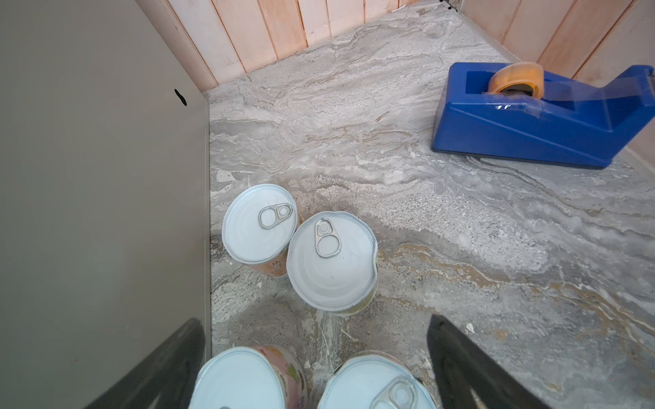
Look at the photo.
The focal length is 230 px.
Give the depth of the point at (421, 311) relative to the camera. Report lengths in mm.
204 mm
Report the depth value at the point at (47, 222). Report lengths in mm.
133 mm
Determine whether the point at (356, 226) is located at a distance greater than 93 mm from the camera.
yes
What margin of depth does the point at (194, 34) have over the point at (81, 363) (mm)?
284 mm
